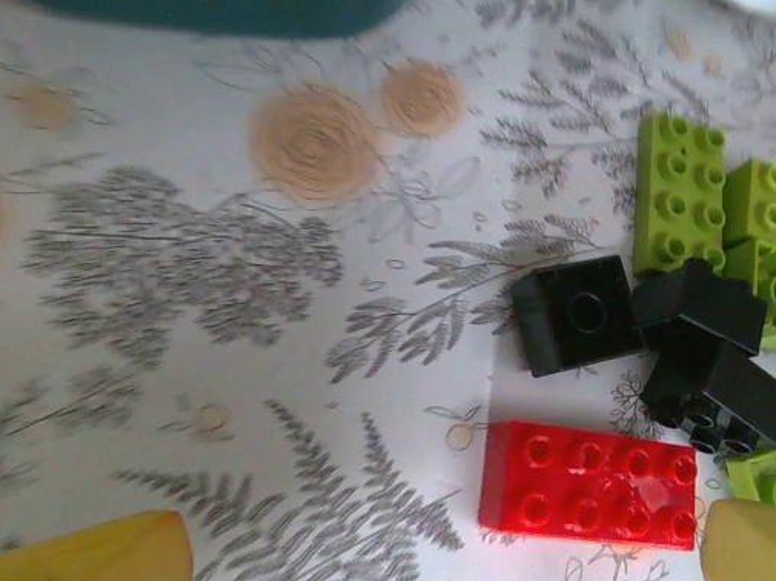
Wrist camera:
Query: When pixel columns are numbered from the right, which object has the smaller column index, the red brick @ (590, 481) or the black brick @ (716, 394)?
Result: the black brick
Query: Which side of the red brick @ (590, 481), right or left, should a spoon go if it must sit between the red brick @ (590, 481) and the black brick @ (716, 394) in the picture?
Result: right
